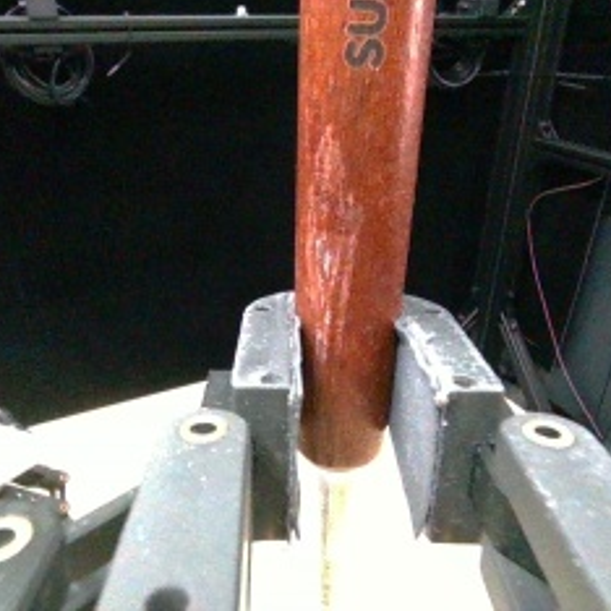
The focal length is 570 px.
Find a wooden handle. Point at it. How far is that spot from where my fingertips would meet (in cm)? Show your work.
Where the fingertips would meet: at (330, 341), depth ≈ 11.2 cm
Wooden handle: at (366, 22), depth ≈ 7.4 cm
Ahead = object depth - fingertip depth = 7.4 - 11.2 = -3.8 cm
Right of the fingertips ≈ 0.2 cm
Down from the fingertips ≈ -4.4 cm
Distance = √(ahead² + right² + down²) = √((-3.8)² + 0.2² + (-4.4)²) = 5.8 cm
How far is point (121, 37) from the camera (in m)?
0.864
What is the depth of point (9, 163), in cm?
93.4
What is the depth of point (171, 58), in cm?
96.4
